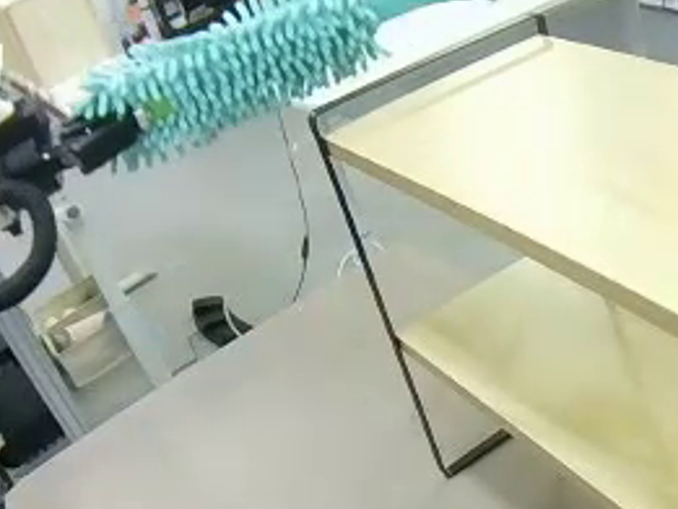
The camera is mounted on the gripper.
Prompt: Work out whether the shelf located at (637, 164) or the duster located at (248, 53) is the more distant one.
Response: The duster.

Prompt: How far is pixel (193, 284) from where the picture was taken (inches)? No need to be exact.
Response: 129 inches.

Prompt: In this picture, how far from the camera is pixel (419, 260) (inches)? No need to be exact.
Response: 46 inches.

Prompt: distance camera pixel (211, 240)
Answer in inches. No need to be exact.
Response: 139 inches.

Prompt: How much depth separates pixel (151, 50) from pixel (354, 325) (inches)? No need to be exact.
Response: 9 inches.

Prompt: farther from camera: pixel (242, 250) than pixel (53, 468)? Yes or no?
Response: Yes.

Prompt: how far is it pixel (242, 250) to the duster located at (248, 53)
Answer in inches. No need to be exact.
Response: 99 inches.

